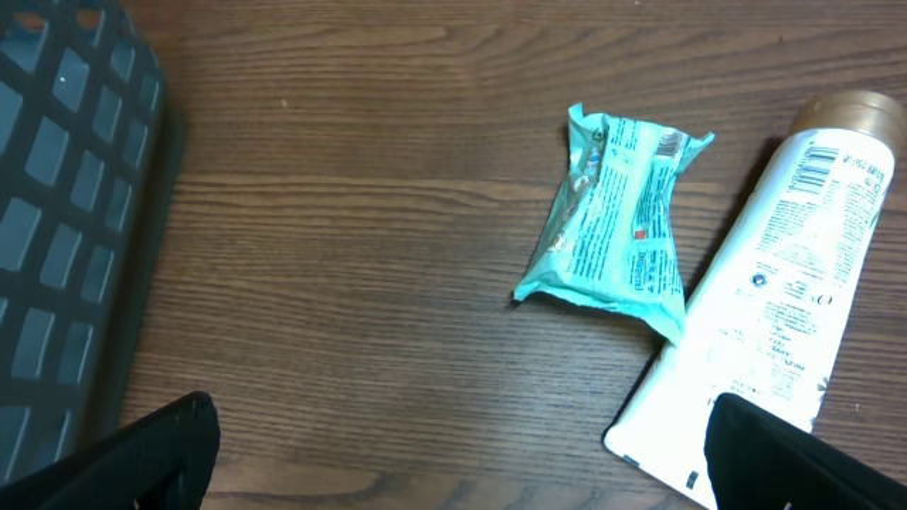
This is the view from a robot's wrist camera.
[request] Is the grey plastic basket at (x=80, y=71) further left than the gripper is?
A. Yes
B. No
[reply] A
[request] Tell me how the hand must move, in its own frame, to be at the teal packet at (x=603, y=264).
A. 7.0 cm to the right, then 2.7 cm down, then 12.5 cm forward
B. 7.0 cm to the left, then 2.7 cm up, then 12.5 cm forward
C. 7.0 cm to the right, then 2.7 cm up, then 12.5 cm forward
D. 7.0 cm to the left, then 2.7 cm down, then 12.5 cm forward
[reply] A
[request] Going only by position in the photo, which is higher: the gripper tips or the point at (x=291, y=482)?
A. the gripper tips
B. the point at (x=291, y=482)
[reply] A
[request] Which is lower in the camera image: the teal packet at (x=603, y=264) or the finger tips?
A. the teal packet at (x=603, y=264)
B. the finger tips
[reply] B
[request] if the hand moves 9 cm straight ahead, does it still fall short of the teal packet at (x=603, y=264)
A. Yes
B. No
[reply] A
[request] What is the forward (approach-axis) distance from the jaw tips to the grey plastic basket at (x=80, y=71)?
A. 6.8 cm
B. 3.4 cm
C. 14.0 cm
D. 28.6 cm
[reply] C
